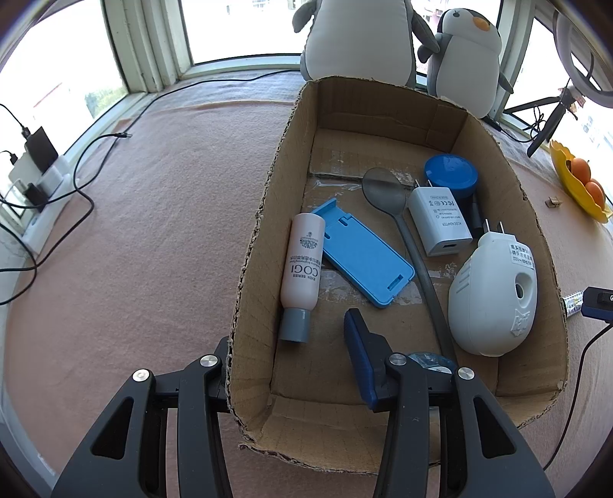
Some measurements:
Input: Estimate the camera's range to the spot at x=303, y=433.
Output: 0.071 meters
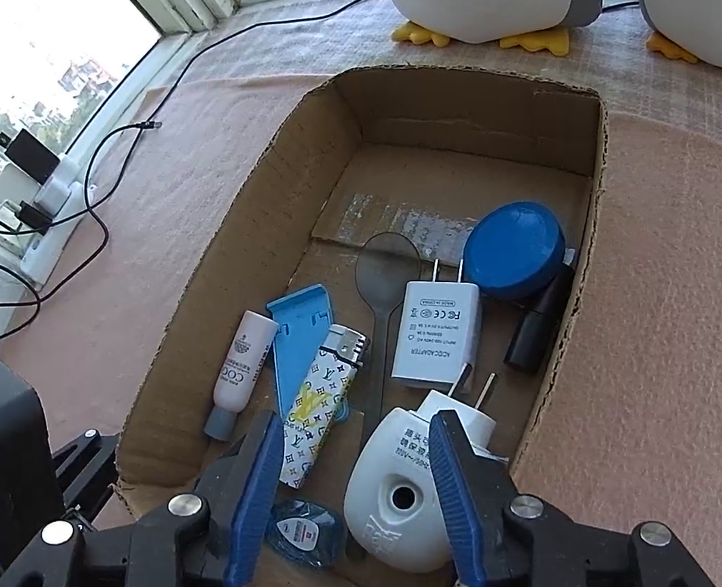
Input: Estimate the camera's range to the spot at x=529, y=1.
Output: 0.249 meters
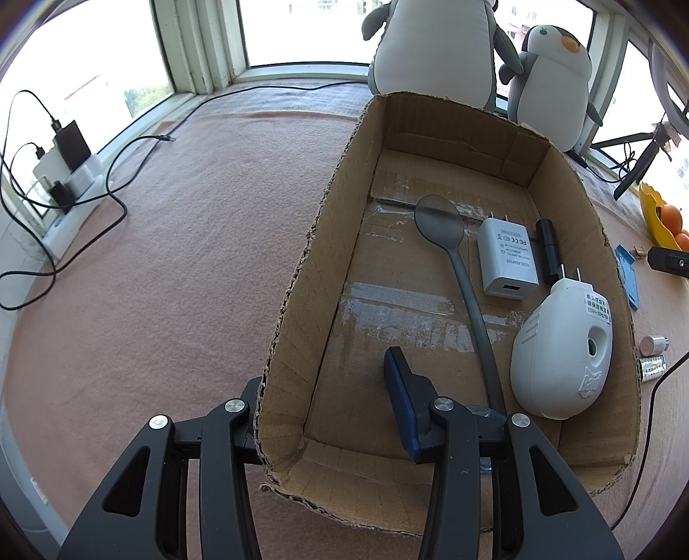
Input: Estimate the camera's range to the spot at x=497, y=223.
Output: 0.147 meters
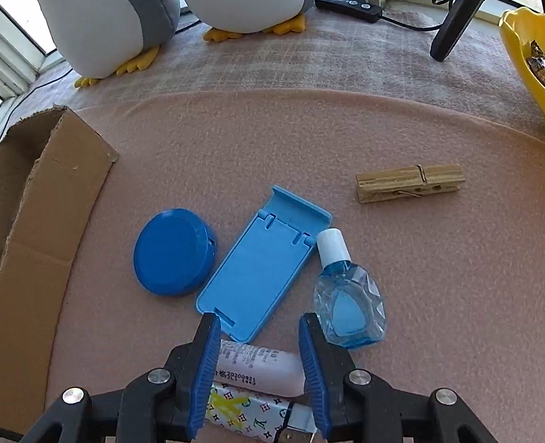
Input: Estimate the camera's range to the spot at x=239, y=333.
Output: 0.132 meters
